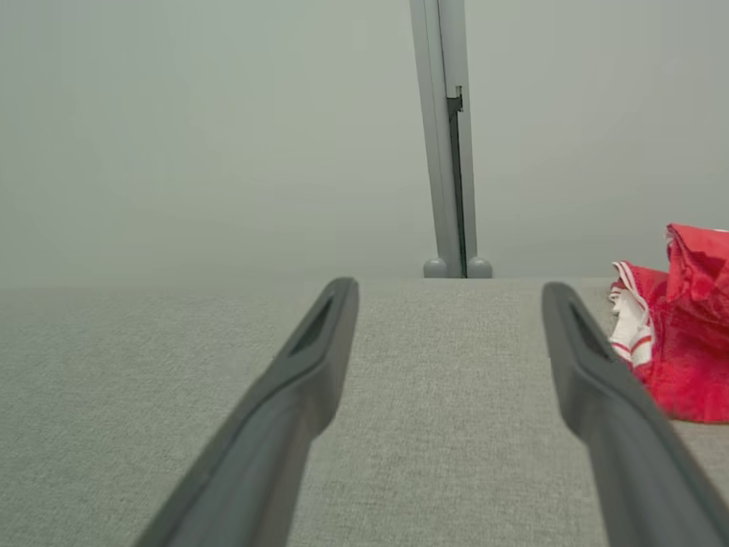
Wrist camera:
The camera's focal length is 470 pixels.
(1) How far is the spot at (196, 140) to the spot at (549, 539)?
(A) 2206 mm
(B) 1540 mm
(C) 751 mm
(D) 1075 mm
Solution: (C) 751 mm
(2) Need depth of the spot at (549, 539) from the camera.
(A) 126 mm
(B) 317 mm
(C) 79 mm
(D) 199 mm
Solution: (D) 199 mm
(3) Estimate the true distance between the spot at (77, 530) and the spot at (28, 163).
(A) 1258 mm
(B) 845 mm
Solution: (B) 845 mm
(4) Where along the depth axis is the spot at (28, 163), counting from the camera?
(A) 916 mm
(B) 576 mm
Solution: (A) 916 mm
